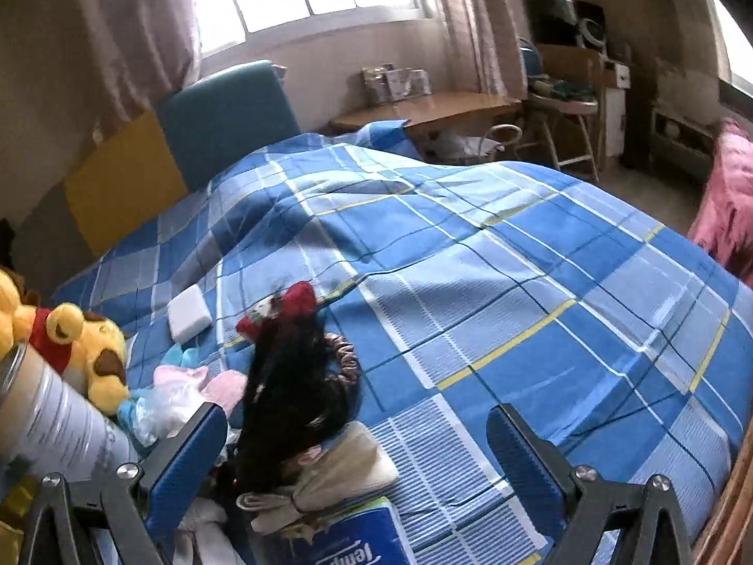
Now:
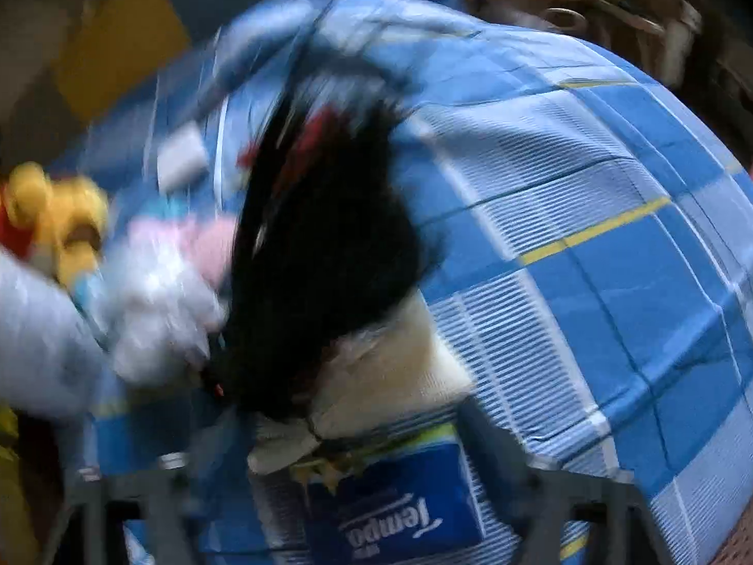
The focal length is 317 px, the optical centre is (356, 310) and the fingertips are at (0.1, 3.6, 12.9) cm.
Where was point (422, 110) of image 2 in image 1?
[365, 282]
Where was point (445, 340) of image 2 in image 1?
[382, 448]
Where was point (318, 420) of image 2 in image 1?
[298, 497]
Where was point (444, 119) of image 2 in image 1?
[382, 287]
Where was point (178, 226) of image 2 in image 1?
[194, 376]
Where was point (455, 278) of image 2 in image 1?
[388, 407]
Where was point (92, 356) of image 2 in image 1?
[117, 460]
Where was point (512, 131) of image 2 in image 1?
[433, 286]
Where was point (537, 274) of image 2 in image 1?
[449, 395]
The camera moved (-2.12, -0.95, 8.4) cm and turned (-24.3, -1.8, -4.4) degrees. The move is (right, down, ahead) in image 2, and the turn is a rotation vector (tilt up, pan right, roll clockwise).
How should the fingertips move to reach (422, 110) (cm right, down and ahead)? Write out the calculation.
In image 1: (365, 282)
Lens distortion: too large to triangulate
Estimated depth ≈ 21.1 cm
Right of the camera ≈ 5.2 cm
Down from the camera ≈ -15.9 cm
Offset = (right, down, depth) − fingertips = (5.2, -15.9, 21.1) − (0.1, 3.6, 12.9) = (5.1, -19.5, 8.2) cm
Between the fingers? no
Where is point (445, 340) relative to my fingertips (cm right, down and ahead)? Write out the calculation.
In image 1: (382, 448)
Lens distortion: small
Without the rotation = (382, 448) rotated by (24.3, 1.8, 4.4) degrees = (385, 308)
Parallax in x = 385 − 445 = -60 px
Pixels from centre = 385 − 356 = 29 px
Depth = (focal length × move right − pixels from centre × move ahead) ÷ parallax = (317 × (-2.12) − 29 × 8.4) ÷ (-60) = (-672.04 − 243.6) ÷ (-60) = -915.64 ÷ (-60) = 15.3 cm
Right of the camera = (x − centre x) × depth ÷ focal length = (445 − 356) × 15.3 ÷ 317 = 4.3 cm
Down from the camera = (y − centre y) × depth ÷ focal length = (340 − 310) × 15.3 ÷ 317 = 1.4 cm
Offset = (right, down, depth) − fingertips = (4.3, 1.4, 15.3) − (0.1, 3.6, 12.9) = (4.2, -2.2, 2.4) cm
Between the fingers? no
